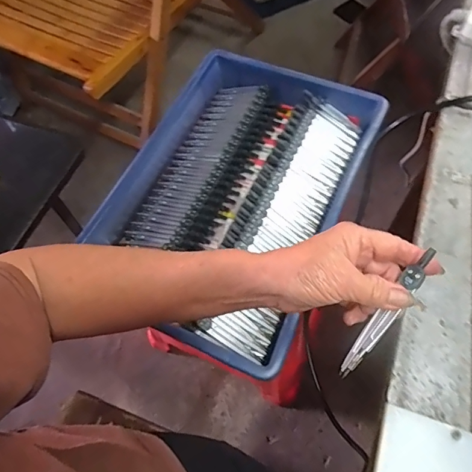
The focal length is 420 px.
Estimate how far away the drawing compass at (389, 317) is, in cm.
31.0
